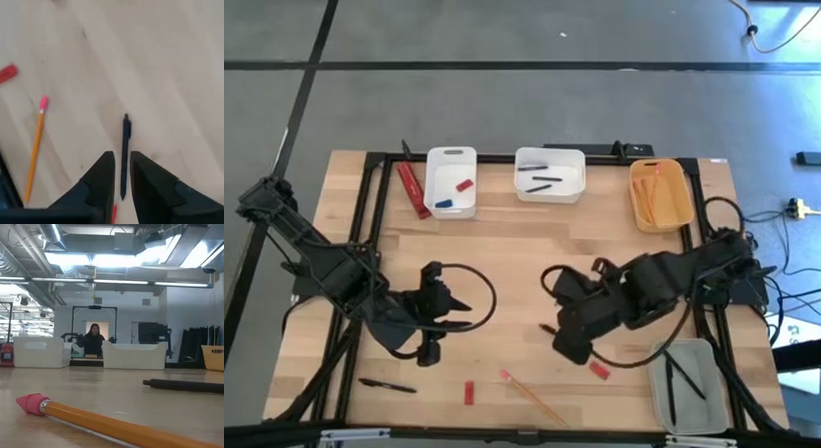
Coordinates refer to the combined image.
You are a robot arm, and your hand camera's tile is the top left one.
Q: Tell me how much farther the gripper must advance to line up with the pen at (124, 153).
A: 236 millimeters
